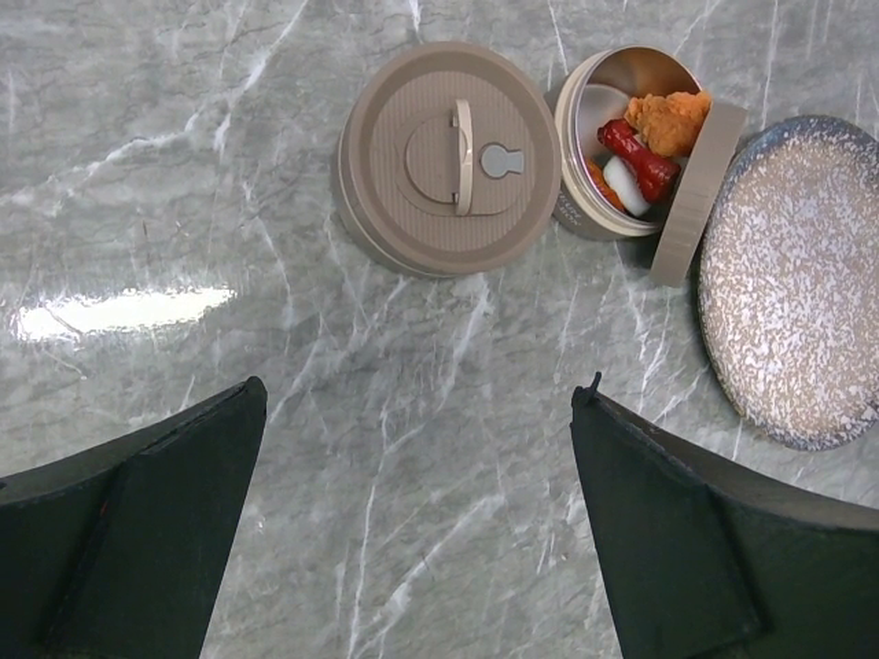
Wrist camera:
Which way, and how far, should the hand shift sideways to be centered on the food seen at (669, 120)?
About 147 millimetres to the right, I think.

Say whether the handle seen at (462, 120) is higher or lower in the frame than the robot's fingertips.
In the frame, the handle seen at (462, 120) appears higher than the robot's fingertips.

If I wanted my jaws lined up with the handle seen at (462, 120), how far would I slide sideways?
About 15 millimetres to the right, I think.

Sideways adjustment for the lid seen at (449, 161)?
From here, 10 millimetres to the right.

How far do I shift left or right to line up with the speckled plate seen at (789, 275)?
Just about 291 millimetres to the right.

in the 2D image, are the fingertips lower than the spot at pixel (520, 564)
No.

